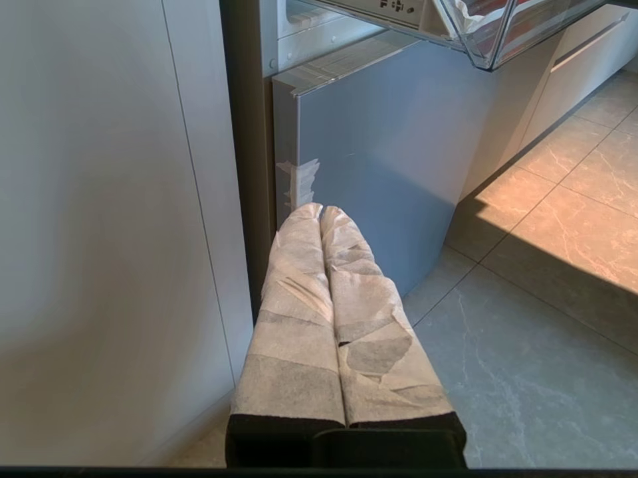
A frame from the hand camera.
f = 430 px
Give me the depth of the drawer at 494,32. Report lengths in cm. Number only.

40.4

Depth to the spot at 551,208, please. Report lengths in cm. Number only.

159.7

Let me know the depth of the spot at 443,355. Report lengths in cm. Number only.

115.0

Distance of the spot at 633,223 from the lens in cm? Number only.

154.7

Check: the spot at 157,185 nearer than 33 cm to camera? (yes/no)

No

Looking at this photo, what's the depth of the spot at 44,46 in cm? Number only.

33.3

